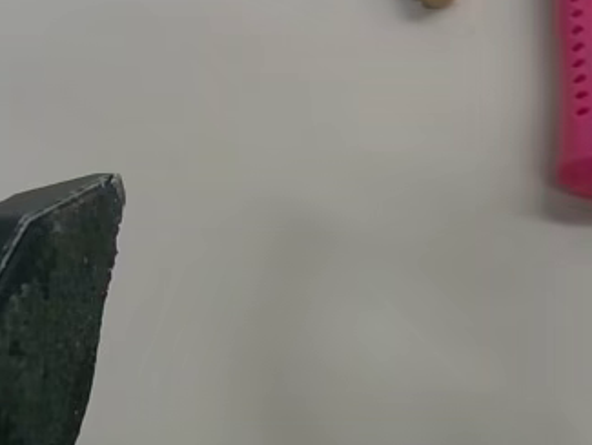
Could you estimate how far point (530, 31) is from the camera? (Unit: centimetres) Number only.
17.5
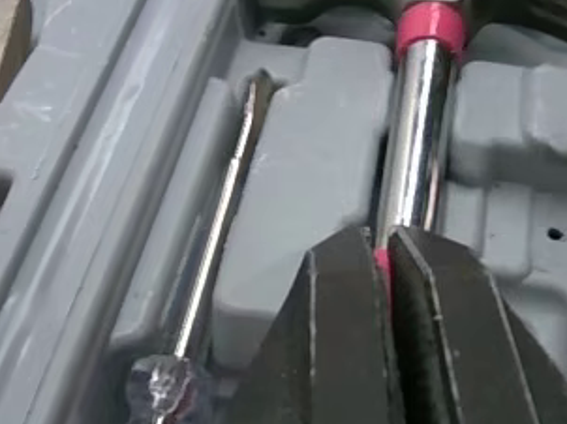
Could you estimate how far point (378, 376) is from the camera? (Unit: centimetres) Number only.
6.4
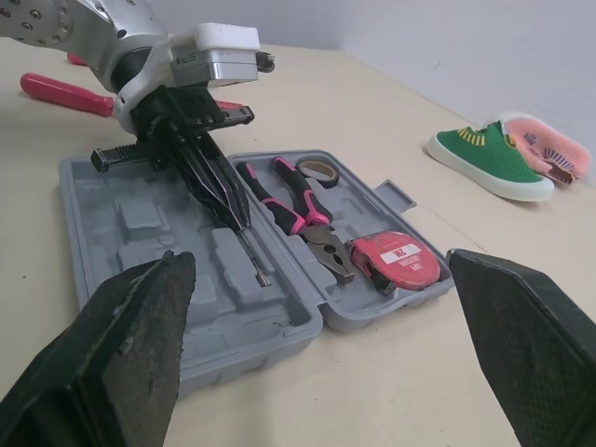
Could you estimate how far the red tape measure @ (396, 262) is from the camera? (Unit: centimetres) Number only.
26.4
